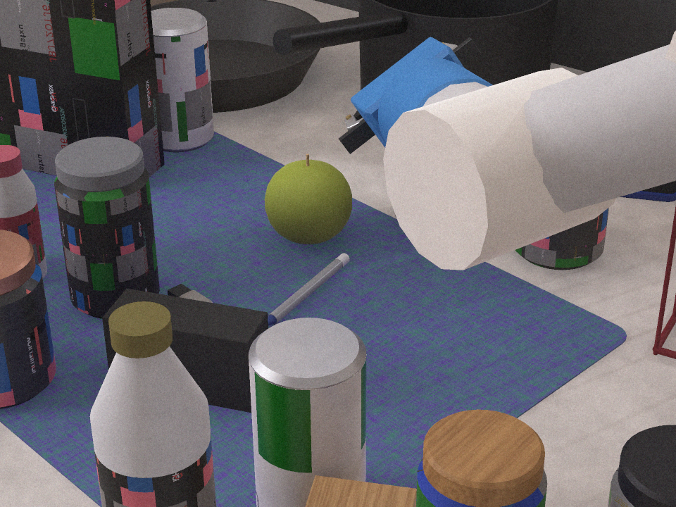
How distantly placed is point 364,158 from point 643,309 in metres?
0.33

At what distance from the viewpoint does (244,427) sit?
825mm

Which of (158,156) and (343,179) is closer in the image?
(343,179)

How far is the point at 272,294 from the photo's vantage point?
0.96 metres

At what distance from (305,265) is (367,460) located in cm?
24.3

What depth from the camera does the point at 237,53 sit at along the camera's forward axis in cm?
137.4

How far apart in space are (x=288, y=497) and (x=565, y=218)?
8.77 inches

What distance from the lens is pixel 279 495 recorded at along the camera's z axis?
2.341ft

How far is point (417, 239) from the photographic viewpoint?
696 millimetres

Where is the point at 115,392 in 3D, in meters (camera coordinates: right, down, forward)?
(-0.109, 0.068, 0.608)

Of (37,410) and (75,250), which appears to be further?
(75,250)

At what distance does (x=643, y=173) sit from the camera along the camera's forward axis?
63.7 centimetres

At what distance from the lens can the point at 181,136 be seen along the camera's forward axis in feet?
3.81

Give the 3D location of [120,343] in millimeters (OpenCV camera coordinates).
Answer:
(-104, 43, 596)

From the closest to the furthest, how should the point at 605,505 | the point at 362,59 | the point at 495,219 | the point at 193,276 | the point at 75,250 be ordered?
the point at 495,219, the point at 605,505, the point at 75,250, the point at 193,276, the point at 362,59

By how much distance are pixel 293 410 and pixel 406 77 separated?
24.1 cm

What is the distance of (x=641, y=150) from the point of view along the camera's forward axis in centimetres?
62.7
